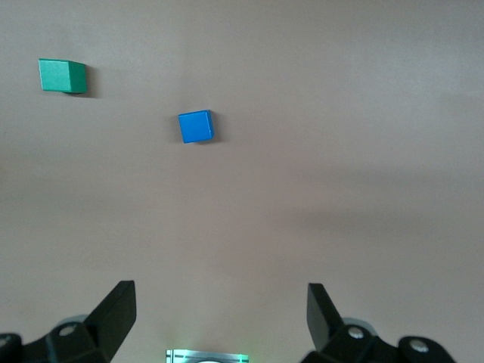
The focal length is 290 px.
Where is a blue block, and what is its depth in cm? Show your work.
Pixel: (197, 127)
Edge pixels: (180, 129), (212, 124)
Span in the image = sqrt((212 - 180)^2 + (129 - 124)^2) = 32 px
Actual span ≈ 5.6 cm
Depth = focal length * actual span / span in the image = 290 * 5.6 / 32 = 50.8 cm
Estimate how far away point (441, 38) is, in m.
0.50
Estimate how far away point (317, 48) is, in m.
0.51
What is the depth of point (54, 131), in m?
0.54
